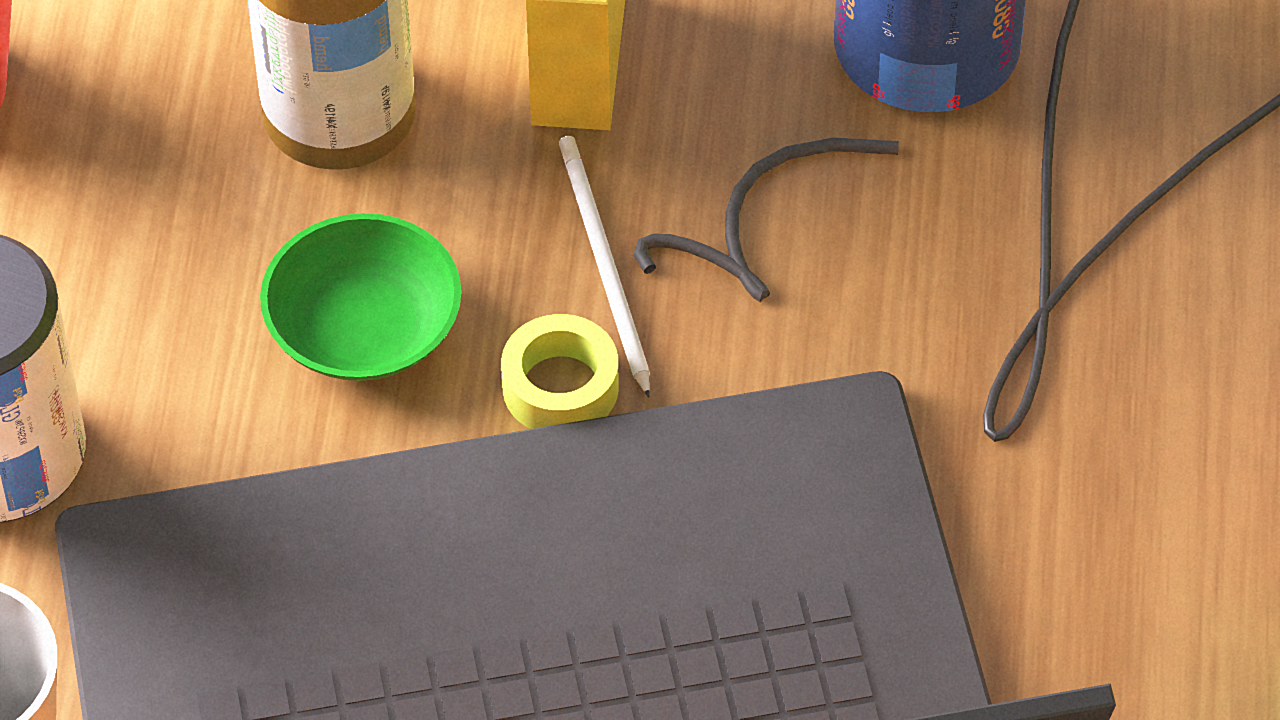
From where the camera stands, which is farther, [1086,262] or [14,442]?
[1086,262]

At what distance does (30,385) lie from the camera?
1.754 metres

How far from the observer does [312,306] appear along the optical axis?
73.92 inches

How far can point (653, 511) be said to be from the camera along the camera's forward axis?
1809 mm

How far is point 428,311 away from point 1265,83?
38.6cm

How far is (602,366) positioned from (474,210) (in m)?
0.112

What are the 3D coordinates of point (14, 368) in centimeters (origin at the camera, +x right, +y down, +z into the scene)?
(-24.6, 0.3, 173.8)

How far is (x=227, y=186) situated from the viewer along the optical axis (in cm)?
192.0

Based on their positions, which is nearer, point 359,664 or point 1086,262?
point 359,664

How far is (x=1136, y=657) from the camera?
1.782m

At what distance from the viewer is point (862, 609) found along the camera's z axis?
70.13 inches

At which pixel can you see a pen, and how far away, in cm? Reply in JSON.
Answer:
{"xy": [605, 262], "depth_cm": 188.6}

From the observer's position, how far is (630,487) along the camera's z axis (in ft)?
5.956

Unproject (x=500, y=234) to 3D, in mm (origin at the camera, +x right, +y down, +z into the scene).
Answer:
(-60, -54, 1904)

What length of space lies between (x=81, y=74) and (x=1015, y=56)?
41.2 cm

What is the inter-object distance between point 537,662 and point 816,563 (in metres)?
0.122

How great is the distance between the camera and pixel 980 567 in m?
1.806
